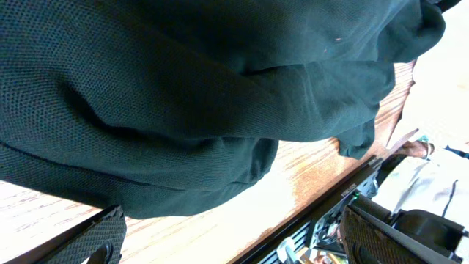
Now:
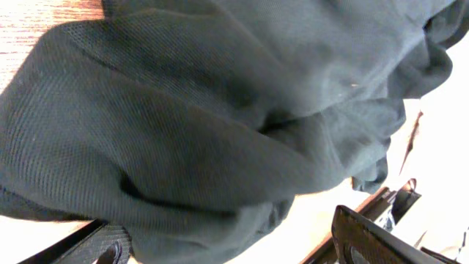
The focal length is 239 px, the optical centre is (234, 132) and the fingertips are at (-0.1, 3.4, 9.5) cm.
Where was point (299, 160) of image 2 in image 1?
[270, 101]
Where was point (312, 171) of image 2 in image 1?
[284, 112]
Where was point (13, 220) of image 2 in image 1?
out of view
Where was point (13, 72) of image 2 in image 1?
out of view
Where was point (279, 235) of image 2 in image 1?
[261, 189]
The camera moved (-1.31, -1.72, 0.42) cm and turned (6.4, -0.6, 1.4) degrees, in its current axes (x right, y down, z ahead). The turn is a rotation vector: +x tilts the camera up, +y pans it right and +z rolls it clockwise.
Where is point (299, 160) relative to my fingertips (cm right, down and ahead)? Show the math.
In image 1: (270, 101)
Lens distortion: small
Corrected for the turn = (270, 101) rotated by (-6.4, 0.6, -1.4) degrees = (272, 127)
Disparity in y = 127 - 160 = -33 px
Pixels from centre = 127 - 132 = -5 px
Depth = (focal length × move down - pixels from centre × move ahead) / disparity = (239 × (-1.72) - (-5) × 0.42) / (-33) = (-411.08 - (-2.1)) / (-33) = -408.98 / (-33) = 12.4 cm
Right of the camera = (x - centre x) × depth / focal length = (299 - 234) × 12.4 / 239 = 3.4 cm
Down from the camera = (y - centre y) × depth / focal length = (160 - 132) × 12.4 / 239 = 1.5 cm
Offset = (right, down, depth) - fingertips = (3.4, 1.5, 12.4) - (-0.1, 3.4, 9.5) = (3.5, -1.9, 2.9) cm
If I closed now, would that point be between the fingertips? no
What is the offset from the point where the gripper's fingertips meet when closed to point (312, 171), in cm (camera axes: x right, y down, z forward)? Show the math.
In image 1: (284, 112)
Lens distortion: small
Corrected for the turn = (284, 112) rotated by (-6.4, 0.6, -1.4) degrees = (286, 137)
Disparity in y = 137 - 171 = -34 px
Pixels from centre = 137 - 132 = 5 px
Depth = (focal length × move down - pixels from centre × move ahead) / disparity = (239 × (-1.72) - 5 × 0.42) / (-34) = (-411.08 - 2.1) / (-34) = -413.18 / (-34) = 12.2 cm
Right of the camera = (x - centre x) × depth / focal length = (312 - 234) × 12.2 / 239 = 4.0 cm
Down from the camera = (y - centre y) × depth / focal length = (171 - 132) × 12.2 / 239 = 2.0 cm
Offset = (right, down, depth) - fingertips = (4.0, 2.0, 12.2) - (-0.1, 3.4, 9.5) = (4.1, -1.4, 2.7) cm
If I closed now, would that point be between the fingertips? no
